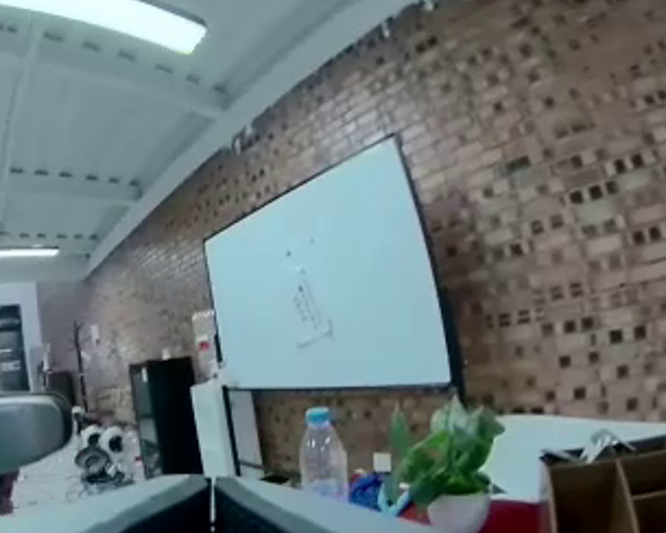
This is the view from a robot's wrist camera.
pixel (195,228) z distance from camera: 2.4 m
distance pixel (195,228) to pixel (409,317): 1.9 m
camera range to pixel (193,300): 2.4 m
